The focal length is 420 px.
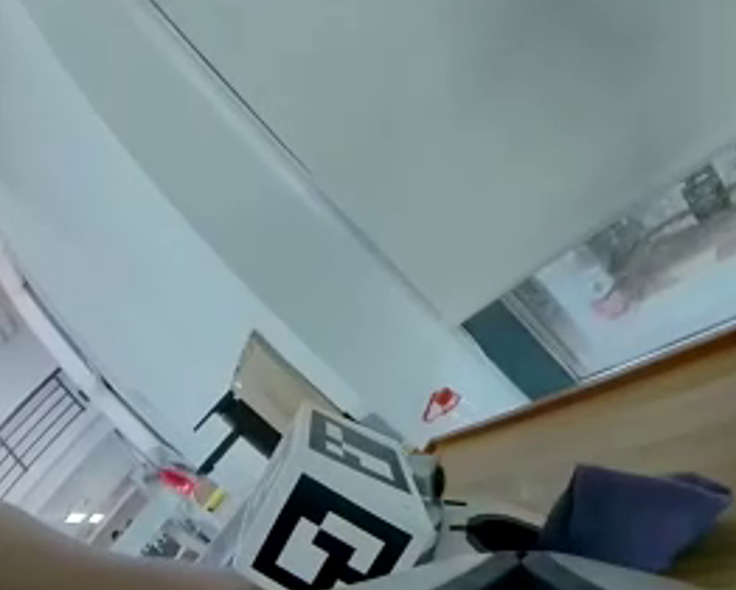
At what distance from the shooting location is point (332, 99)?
68.2cm

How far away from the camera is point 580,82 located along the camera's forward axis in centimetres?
42.0

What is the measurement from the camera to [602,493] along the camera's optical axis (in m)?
0.18

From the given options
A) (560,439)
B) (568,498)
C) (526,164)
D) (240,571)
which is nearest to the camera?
(240,571)

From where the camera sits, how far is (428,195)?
658 millimetres

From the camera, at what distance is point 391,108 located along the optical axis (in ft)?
2.03

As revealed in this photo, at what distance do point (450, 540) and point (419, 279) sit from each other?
60.1cm

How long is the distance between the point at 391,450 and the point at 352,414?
0.52 meters

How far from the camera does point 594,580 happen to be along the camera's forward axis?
0.07 metres

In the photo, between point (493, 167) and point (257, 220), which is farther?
point (257, 220)

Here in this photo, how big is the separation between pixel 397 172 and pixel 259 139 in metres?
0.31

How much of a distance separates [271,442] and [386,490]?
73.8 centimetres

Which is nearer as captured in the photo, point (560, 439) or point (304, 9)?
point (560, 439)

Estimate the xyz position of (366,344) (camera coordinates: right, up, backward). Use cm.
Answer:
(-0.4, -8.3, -73.9)

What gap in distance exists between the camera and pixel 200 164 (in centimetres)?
76.6

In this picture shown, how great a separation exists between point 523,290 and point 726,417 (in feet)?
2.31

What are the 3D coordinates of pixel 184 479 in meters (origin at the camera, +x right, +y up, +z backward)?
(-2.079, -1.885, -4.507)

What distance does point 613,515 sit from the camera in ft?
0.58

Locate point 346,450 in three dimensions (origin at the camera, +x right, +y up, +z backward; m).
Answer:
(-0.012, -0.070, -0.191)

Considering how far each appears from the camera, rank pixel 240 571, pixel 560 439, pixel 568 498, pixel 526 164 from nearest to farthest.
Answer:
pixel 240 571
pixel 568 498
pixel 560 439
pixel 526 164

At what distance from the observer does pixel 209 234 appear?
28.24 inches

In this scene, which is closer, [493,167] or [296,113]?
[493,167]

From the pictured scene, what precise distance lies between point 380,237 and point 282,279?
0.18 m
